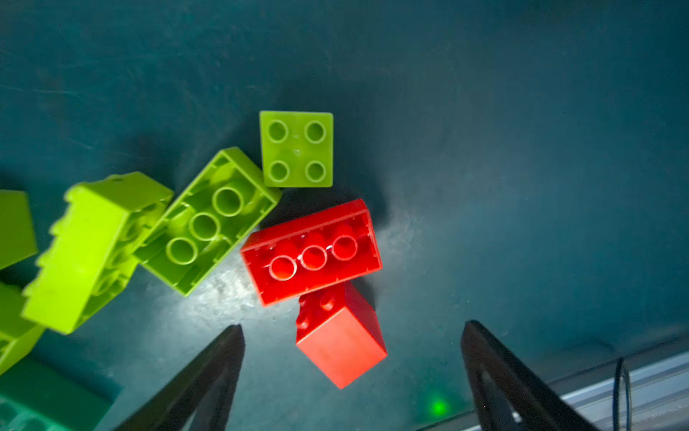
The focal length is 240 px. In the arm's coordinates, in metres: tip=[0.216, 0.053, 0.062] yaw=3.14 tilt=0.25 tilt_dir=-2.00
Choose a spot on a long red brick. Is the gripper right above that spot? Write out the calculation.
Long red brick: pixel (310, 251)
Where the gripper would land: (347, 305)
Error right in the image ~ -0.017 m
Error up in the image ~ 0.024 m
Image right, in the arm's axes = (cos(yaw), sin(yaw)) = (cos(3.14), sin(3.14)) = (-1.000, 0.002)
Image up, in the arm's axes = (-sin(yaw), cos(yaw)) = (-0.002, -1.000)
Move = error right * image right + error up * image up = -0.017 * (-1.000, 0.002) + 0.024 * (-0.002, -1.000) = (0.017, -0.024) m
Goal = tip + move = (0.216, 0.053) + (0.017, -0.024) = (0.233, 0.029) m
Length of the move = sqrt(0.017**2 + (-0.024)**2) = 0.029 m
Lined up (within 0.02 m)? 0.029 >= 0.02, so no
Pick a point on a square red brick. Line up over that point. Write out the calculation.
Square red brick: pixel (341, 343)
Where the gripper would land: (347, 305)
Error right in the image ~ -0.003 m
Error up in the image ~ -0.020 m
Image right, in the arm's axes = (cos(yaw), sin(yaw)) = (cos(3.14), sin(3.14)) = (-1.000, 0.002)
Image up, in the arm's axes = (-sin(yaw), cos(yaw)) = (-0.002, -1.000)
Move = error right * image right + error up * image up = -0.003 * (-1.000, 0.002) + (-0.020) * (-0.002, -1.000) = (0.003, 0.020) m
Goal = tip + move = (0.216, 0.053) + (0.003, 0.020) = (0.219, 0.073) m
Length of the move = sqrt(0.003**2 + 0.020**2) = 0.02022 m
Lined up to begin with (within 0.02 m)? 0.02022 >= 0.02, so no
